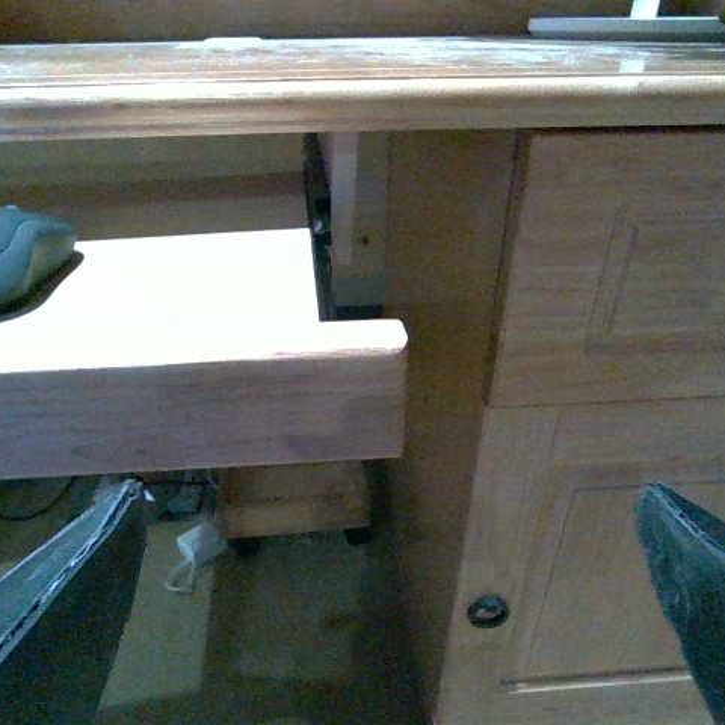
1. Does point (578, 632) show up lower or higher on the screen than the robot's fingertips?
In the frame, point (578, 632) appears lower than the robot's fingertips.
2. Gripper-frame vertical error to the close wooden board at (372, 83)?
Move 1.6 inches up.
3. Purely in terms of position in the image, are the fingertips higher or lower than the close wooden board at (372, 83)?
In the image, the fingertips appear lower than the close wooden board at (372, 83).
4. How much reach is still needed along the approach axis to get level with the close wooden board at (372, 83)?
Roughly 11.0 inches ahead of the tips.
